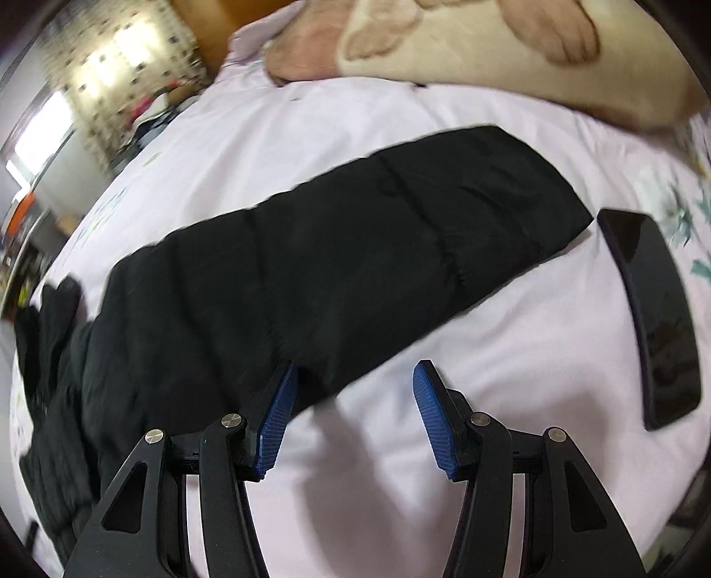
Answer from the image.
which one closer to camera, point 301,486 or point 334,143?
point 301,486
depth from camera for point 233,163
[cm]
26.8cm
How far are point 334,143 and point 301,486 from each other? [cm]
26.2cm
Is point 501,296 out past 26cm from the camera? Reply YES or NO.
NO
From this vantage point, how far off is point 357,256? [cm]
13.8cm
need distance point 333,295 to point 127,347
[cm]
13.0cm
